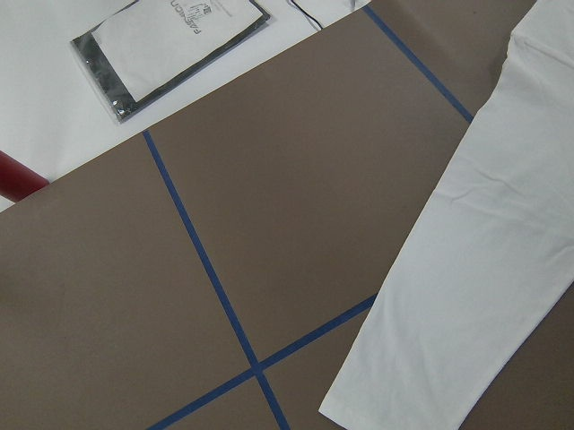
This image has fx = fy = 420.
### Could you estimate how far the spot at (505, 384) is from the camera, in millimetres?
441mm.

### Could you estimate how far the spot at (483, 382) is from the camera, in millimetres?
445mm.

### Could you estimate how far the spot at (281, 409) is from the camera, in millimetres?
471mm.

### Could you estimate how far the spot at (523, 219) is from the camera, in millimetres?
499mm.

